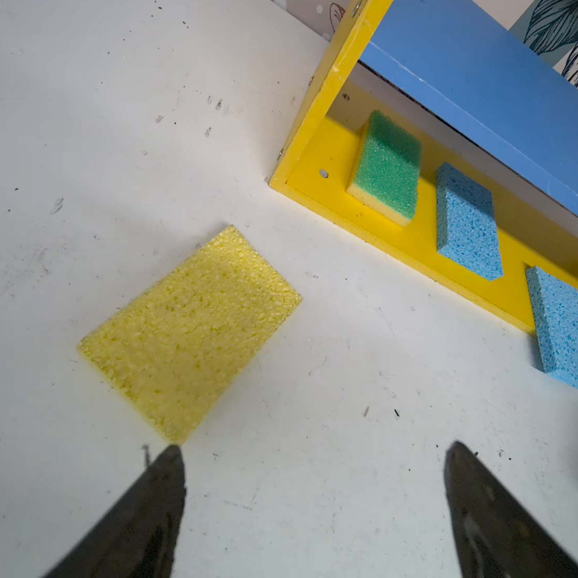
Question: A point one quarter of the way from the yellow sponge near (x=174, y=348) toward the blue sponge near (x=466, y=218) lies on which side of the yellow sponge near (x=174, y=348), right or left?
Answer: right

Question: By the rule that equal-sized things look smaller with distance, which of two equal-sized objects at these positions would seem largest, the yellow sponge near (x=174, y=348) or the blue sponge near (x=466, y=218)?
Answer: the yellow sponge

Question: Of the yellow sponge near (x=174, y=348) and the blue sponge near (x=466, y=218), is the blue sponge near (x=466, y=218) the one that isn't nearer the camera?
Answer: yes

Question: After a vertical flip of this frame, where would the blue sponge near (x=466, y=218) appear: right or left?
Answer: right

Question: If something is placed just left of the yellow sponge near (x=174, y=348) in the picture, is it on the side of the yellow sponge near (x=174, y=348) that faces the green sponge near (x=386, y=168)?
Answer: no

